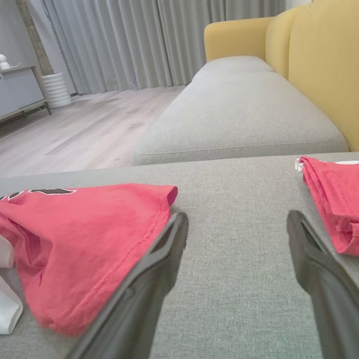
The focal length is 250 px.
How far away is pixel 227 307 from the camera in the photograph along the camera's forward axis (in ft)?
0.59

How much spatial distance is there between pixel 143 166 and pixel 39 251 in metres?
0.24

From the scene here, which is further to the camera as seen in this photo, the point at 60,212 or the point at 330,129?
the point at 330,129

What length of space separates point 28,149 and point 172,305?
84.72 inches

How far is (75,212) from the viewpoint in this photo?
26.6 centimetres

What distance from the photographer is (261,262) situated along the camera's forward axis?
0.677 feet

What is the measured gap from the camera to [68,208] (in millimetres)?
275

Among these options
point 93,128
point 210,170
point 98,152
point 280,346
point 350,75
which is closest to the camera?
point 280,346

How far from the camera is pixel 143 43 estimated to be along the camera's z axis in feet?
11.77

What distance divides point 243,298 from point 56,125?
8.974ft

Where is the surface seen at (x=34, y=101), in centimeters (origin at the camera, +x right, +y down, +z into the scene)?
(-143.4, -77.6, 286.0)

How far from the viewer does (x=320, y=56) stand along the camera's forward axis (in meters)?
0.80

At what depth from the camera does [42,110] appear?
3370 mm

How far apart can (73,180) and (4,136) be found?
8.147 feet

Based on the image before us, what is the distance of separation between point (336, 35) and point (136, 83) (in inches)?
138.64

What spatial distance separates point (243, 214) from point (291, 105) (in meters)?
0.57

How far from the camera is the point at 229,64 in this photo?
1.90 metres

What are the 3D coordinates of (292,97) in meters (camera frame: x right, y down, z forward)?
(0.373, -0.275, 0.782)

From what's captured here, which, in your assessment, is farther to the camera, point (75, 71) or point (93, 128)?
point (75, 71)

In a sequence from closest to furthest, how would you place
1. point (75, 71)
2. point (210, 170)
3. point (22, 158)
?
point (210, 170) → point (22, 158) → point (75, 71)

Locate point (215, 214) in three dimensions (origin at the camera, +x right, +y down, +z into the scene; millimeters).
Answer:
(41, 40, 279)

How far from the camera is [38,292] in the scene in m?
0.20

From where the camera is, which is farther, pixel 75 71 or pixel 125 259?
pixel 75 71
